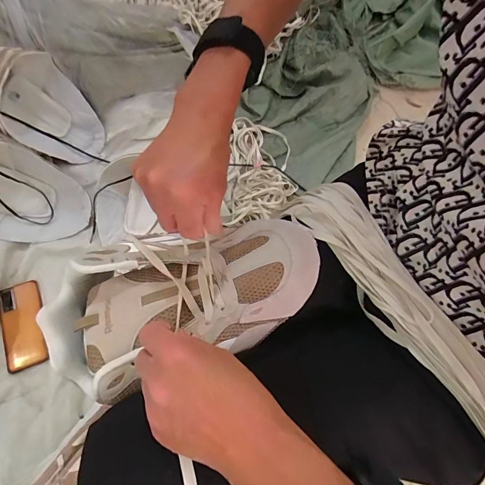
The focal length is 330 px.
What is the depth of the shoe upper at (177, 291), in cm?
31.8
